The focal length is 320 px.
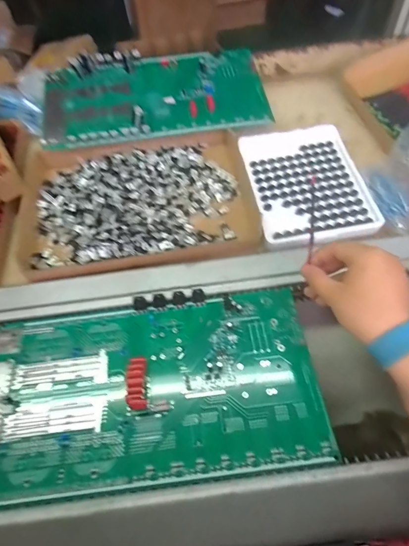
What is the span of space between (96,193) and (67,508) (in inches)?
14.78

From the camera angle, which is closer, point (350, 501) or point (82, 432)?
point (350, 501)

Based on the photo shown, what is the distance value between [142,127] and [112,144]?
0.06 metres

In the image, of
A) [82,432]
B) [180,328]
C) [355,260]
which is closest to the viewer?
[355,260]

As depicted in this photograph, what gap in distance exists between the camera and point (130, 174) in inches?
19.43

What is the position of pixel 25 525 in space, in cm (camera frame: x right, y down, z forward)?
(-15.1, 21.2, 27.3)

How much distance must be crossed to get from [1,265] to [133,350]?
0.740 feet

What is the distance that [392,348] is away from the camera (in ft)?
0.76

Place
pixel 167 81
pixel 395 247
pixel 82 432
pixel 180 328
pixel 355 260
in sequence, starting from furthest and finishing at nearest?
pixel 167 81 → pixel 395 247 → pixel 180 328 → pixel 82 432 → pixel 355 260

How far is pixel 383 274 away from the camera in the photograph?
0.25m

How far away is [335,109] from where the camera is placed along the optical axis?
1.832 ft

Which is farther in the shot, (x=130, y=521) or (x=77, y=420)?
(x=77, y=420)

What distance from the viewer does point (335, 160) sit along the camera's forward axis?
0.48 m

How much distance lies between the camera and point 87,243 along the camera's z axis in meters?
0.43

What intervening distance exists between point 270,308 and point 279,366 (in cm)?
6.9

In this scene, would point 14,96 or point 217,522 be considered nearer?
point 217,522

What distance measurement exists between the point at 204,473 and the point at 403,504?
0.540ft

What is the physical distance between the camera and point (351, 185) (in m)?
0.46

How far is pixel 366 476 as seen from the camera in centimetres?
27.4

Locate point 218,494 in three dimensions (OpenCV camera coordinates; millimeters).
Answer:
(12, 189, 277)

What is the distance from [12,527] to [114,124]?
1.667 ft

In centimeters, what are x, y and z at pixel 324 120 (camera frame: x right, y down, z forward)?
(20.5, -26.0, 55.3)

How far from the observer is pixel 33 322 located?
15.49 inches
